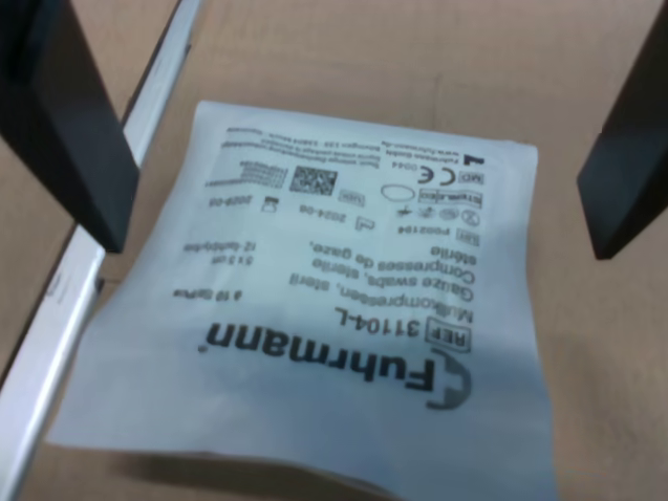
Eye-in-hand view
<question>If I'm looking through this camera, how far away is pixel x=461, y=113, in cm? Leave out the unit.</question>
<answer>18.1</answer>
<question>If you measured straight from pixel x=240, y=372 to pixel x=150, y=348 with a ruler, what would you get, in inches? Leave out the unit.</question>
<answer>0.6</answer>
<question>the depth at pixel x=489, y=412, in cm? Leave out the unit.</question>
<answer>9.4</answer>
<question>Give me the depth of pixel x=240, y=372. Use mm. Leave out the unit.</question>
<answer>97</answer>
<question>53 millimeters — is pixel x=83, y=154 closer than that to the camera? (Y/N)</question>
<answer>N.</answer>
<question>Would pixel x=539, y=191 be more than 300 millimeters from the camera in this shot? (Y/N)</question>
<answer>N.</answer>
